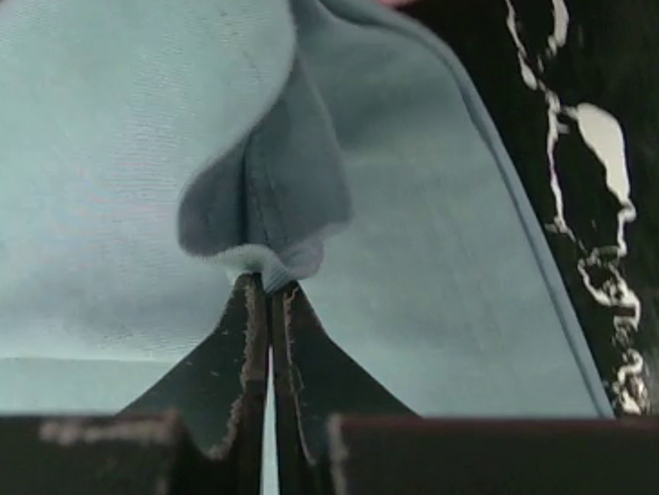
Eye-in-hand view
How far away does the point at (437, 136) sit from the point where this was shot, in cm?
18.5 centimeters.

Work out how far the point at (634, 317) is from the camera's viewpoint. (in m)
0.192 meters.

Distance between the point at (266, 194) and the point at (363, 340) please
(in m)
0.057 meters.

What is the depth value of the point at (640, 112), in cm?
17.6 centimeters.

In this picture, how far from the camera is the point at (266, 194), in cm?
17.2 centimeters.

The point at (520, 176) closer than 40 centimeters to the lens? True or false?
True.

